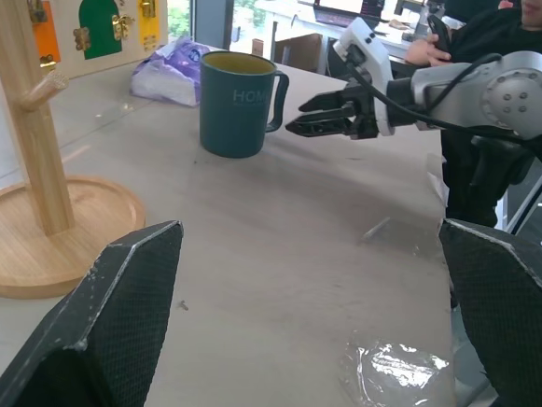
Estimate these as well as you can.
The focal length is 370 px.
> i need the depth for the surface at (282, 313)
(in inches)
9.4 in.
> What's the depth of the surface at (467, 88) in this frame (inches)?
12.0 in.
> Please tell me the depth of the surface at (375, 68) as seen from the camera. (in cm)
33.2 cm.
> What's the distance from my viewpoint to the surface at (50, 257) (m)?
0.238 m.
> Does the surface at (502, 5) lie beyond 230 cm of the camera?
No.
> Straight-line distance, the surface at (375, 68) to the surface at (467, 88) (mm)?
80 mm.
